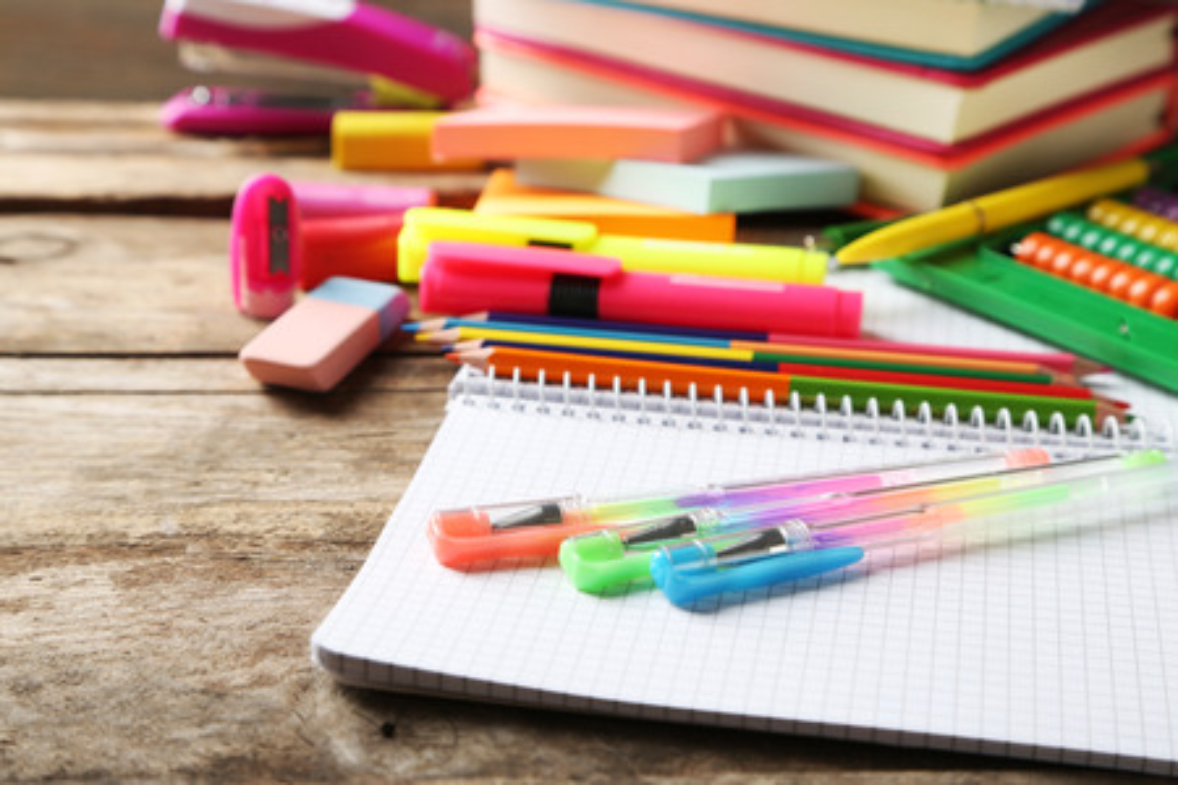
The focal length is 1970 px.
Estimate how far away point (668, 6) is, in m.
0.634
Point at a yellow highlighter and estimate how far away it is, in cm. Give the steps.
Location: (603, 244)
Endpoints: (404, 228), (823, 265)
Apparent span = √((823 - 404)² + (265 - 228)²) = 421 px
Actual span ≈ 11.6 cm
Depth = focal length × actual span / apparent span = 1970 × 11.6 / 421 = 54.3 cm
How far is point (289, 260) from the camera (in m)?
0.538
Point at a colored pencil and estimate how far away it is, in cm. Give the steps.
Location: (784, 338)
Endpoints: (412, 328), (1103, 370)
Apparent span = √((1103 - 412)² + (370 - 328)²) = 692 px
Actual span ≈ 17.7 cm
Depth = focal length × actual span / apparent span = 1970 × 17.7 / 692 = 50.4 cm
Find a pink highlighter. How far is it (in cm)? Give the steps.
Location: (624, 294)
Endpoints: (425, 273), (859, 315)
Apparent span = √((859 - 425)² + (315 - 273)²) = 436 px
Actual span ≈ 11.6 cm
Depth = focal length × actual span / apparent span = 1970 × 11.6 / 436 = 52.4 cm
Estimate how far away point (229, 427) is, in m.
0.487
